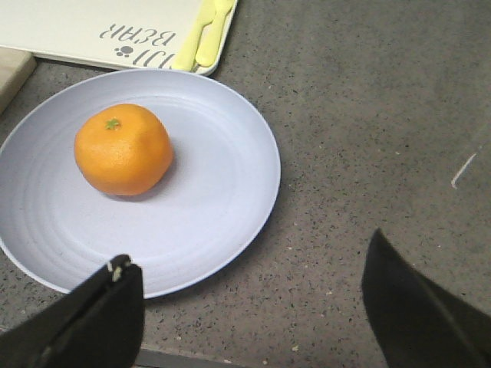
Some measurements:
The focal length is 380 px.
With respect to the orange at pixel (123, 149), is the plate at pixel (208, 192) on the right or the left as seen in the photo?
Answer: right
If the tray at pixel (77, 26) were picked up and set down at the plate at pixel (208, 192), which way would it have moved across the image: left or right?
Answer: right
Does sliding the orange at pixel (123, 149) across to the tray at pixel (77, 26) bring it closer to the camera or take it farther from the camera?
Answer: farther
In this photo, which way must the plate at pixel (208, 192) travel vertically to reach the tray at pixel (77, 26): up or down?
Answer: up
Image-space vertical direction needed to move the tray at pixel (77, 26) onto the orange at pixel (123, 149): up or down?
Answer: down
